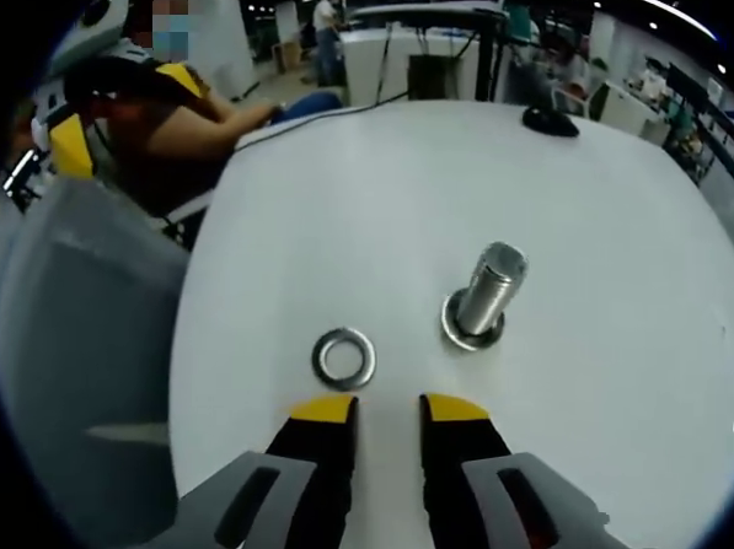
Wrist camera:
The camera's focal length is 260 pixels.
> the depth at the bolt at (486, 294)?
About 9.5 cm.
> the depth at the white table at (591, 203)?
About 19.0 cm.
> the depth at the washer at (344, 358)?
About 13.9 cm.
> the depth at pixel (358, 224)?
About 19.5 cm.
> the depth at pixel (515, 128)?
About 28.0 cm.
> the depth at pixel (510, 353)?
About 12.8 cm.
